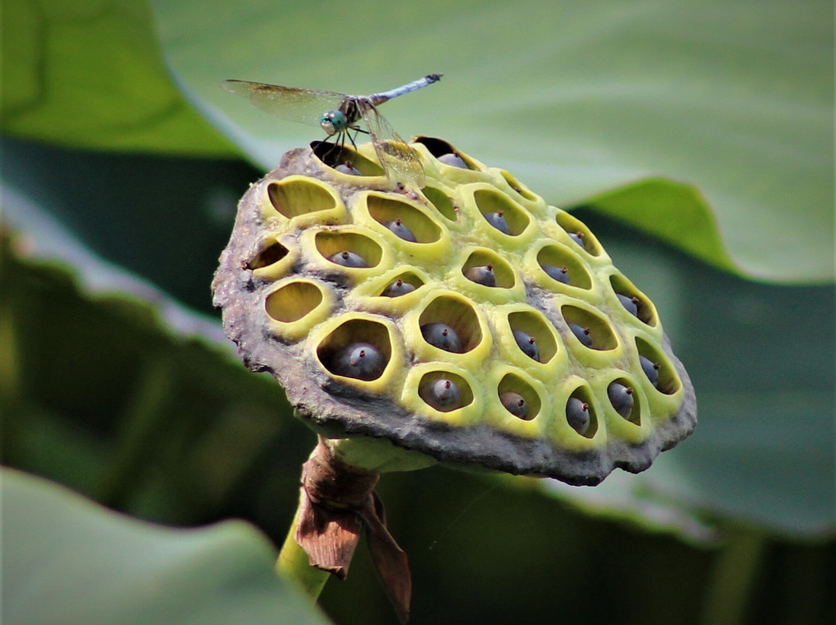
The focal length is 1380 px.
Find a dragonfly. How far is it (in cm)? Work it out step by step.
Pixel: (343, 118)
Endpoints: (226, 80), (419, 158)
Apparent size = sqrt((419 - 226)^2 + (158 - 80)^2) = 208 px
True size ≈ 5.0 cm
Depth = focal length * true size / apparent size = 1380 * 5.0 / 208 = 33.2 cm
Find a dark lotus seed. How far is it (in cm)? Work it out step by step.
Pixel: (358, 362)
Endpoints: (333, 361), (385, 362)
Apparent size = sqrt((385 - 333)^2 + (362 - 361)^2) = 52 px
True size ≈ 1.1 cm
Depth = focal length * true size / apparent size = 1380 * 1.1 / 52 = 29.2 cm
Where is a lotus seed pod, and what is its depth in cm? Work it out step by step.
Pixel: (447, 314)
Endpoints: (237, 224), (695, 425)
Apparent size = sqrt((695 - 237)^2 + (425 - 224)^2) = 500 px
True size ≈ 10.7 cm
Depth = focal length * true size / apparent size = 1380 * 10.7 / 500 = 29.5 cm
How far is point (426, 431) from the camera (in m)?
0.270
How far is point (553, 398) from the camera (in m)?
0.290
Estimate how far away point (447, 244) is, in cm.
30.6
